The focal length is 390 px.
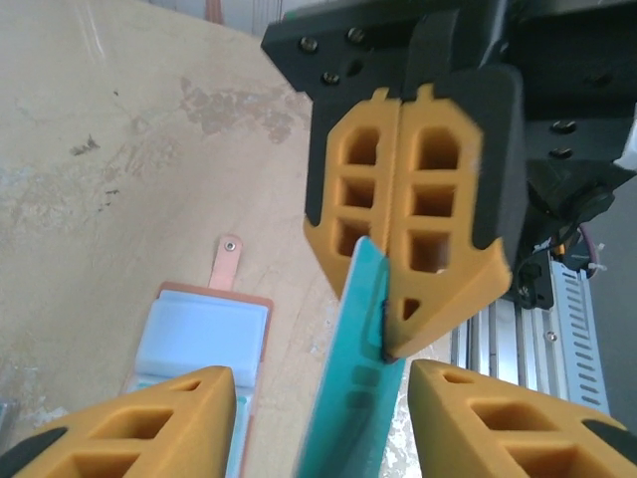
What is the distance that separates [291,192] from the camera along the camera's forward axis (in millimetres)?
447

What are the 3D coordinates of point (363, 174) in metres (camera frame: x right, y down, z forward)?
(0.013, -0.016, 0.100)

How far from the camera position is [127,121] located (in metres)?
0.465

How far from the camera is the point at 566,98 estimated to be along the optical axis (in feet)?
0.357

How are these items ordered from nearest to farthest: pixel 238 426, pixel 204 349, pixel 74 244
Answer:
pixel 238 426 < pixel 204 349 < pixel 74 244

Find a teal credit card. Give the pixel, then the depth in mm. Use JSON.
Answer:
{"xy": [358, 373], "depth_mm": 87}

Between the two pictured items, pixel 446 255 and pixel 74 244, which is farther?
pixel 74 244

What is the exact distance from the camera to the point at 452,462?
0.212ft

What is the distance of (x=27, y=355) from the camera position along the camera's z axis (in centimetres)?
30.7

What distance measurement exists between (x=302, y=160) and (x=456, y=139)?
1.309 feet

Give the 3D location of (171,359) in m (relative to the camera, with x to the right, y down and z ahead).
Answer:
(-0.116, 0.100, 0.312)

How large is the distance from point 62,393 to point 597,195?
47.9 cm

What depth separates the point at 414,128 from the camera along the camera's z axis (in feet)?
0.303

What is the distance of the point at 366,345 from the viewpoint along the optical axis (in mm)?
90

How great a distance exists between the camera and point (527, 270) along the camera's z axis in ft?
1.400

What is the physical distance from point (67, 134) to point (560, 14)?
0.490 m

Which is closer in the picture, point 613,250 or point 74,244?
point 74,244

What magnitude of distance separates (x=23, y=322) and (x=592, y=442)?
1.276 ft
